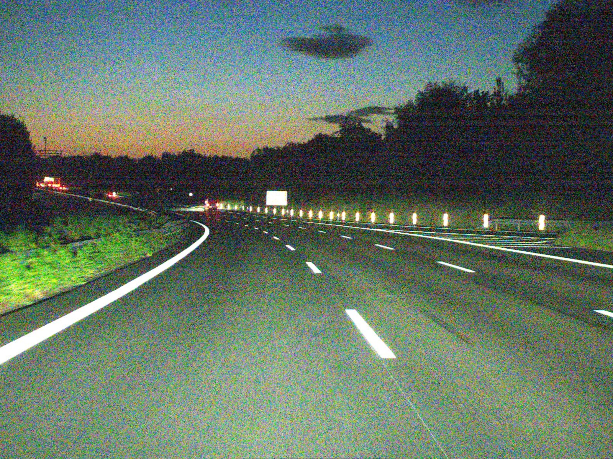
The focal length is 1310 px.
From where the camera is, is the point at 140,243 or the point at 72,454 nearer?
the point at 72,454

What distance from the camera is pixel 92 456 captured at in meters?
8.11

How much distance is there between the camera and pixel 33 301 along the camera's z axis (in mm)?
21716

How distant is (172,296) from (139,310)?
3.17 metres

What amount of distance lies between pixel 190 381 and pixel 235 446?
3.14 meters

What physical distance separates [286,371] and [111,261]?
21.8m

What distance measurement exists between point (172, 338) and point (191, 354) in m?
1.59

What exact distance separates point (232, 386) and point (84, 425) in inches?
88.4

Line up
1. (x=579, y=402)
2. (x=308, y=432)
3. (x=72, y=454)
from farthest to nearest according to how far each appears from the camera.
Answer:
(x=579, y=402) > (x=308, y=432) > (x=72, y=454)

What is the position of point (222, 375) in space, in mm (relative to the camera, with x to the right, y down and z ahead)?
(-764, 1310, 11857)

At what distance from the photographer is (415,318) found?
60.1ft

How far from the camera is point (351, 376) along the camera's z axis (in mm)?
11960

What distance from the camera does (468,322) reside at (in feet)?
57.4

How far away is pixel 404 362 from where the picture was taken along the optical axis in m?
12.9

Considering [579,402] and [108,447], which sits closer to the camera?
[108,447]

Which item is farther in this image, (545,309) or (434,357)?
(545,309)

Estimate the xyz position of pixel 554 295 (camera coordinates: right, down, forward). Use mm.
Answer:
(4306, 1149, 22828)

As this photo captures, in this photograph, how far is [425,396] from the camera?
1071cm

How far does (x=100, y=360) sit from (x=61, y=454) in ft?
16.1

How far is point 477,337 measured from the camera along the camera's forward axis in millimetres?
15560

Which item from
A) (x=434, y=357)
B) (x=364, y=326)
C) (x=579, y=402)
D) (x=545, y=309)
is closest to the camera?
(x=579, y=402)

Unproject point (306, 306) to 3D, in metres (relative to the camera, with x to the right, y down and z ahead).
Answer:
(0.00, 1.18, 20.34)

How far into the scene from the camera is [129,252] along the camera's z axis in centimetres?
3773
